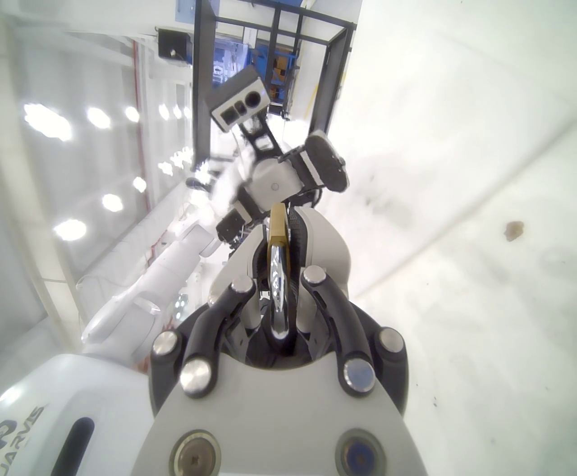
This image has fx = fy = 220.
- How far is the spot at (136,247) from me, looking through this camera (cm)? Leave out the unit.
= 448
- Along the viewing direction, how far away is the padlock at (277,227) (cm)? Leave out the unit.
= 11
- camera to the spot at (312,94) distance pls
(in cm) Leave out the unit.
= 357
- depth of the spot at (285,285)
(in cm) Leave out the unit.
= 10
